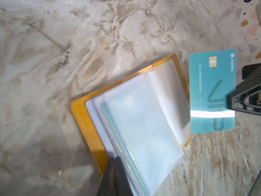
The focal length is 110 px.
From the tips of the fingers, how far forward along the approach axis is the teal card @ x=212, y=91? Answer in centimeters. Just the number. 6.0
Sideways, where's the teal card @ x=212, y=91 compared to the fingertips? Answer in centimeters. 11.5 to the right
